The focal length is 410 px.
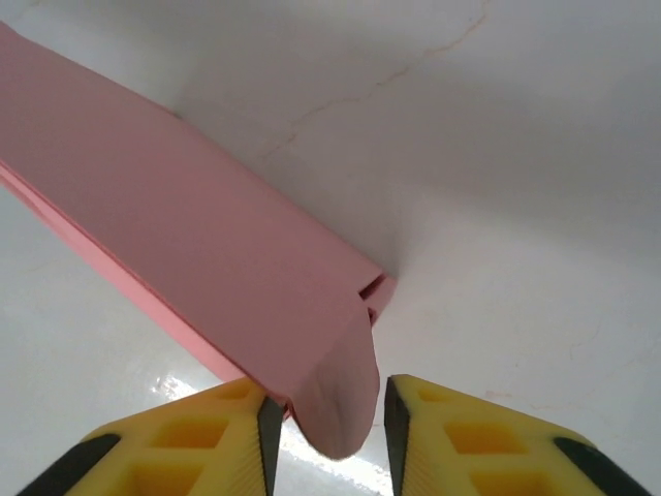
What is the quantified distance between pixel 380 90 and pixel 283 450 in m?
0.195

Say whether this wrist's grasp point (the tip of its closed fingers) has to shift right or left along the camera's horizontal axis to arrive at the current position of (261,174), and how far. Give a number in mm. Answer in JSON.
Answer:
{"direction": "left", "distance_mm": 37}

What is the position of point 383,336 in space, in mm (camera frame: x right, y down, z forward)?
(28, 45, 206)

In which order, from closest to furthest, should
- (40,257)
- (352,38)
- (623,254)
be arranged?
(623,254), (352,38), (40,257)

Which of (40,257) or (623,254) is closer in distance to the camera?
(623,254)

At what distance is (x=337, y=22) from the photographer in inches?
8.26

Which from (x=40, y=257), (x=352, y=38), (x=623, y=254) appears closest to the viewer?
(x=623, y=254)

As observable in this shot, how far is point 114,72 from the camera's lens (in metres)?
0.233

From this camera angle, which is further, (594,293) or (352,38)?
(352,38)

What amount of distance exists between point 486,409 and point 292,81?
19.0cm

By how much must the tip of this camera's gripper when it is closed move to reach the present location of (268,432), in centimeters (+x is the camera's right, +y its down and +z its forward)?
(-1.3, 0.2, -1.6)

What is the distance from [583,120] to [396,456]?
7.14 inches

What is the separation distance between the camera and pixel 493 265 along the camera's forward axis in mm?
196

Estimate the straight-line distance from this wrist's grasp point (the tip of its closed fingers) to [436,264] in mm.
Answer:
122

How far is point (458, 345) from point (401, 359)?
29mm

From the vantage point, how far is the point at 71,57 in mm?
238

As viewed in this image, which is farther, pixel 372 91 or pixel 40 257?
pixel 40 257

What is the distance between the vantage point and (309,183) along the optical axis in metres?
0.212

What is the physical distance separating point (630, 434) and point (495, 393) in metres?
0.061

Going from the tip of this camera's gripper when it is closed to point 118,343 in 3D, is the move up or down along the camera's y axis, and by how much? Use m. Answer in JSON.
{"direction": "down", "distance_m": 0.022}

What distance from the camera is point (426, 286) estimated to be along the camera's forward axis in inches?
7.95

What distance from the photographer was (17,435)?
0.808 ft

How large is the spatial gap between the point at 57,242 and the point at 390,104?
0.684 ft

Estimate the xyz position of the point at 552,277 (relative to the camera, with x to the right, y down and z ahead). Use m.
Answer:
(0.106, 0.014, 0.192)

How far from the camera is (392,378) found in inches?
3.37

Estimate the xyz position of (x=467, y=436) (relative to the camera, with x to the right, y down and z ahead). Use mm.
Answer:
(25, 33, 72)

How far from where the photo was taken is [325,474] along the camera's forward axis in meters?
0.211
